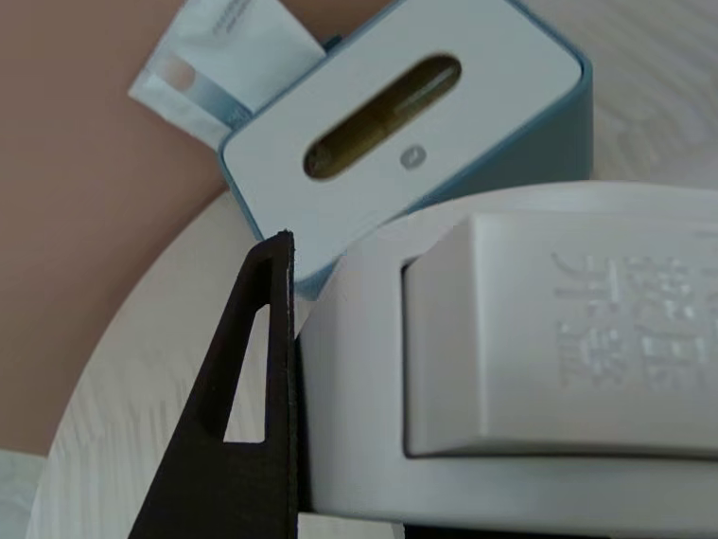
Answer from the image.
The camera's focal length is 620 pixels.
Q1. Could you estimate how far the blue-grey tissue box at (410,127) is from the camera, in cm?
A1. 31.5

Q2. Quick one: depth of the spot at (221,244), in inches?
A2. 17.9

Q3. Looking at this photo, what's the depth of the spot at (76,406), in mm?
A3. 444

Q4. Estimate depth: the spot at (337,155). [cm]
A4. 32.6

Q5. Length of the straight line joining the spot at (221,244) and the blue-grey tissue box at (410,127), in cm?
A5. 19.6

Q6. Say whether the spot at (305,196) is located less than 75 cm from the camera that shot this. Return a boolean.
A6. True

